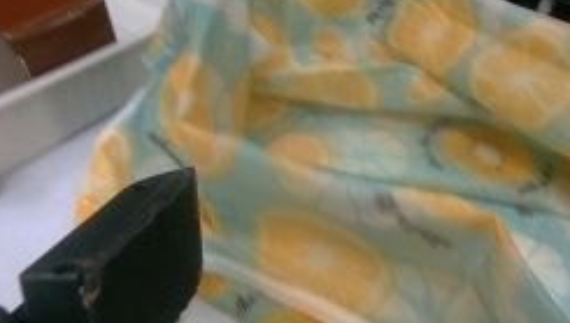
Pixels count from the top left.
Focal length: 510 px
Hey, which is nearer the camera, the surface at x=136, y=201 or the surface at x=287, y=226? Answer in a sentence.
Looking at the surface at x=136, y=201 and the surface at x=287, y=226, what sits nearer the lens is the surface at x=136, y=201.
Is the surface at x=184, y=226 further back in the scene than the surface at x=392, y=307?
No.
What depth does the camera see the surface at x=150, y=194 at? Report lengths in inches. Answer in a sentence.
From the look of it, the surface at x=150, y=194 is 3.4 inches from the camera.
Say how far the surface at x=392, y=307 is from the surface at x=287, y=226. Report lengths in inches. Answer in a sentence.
The surface at x=392, y=307 and the surface at x=287, y=226 are 1.7 inches apart.
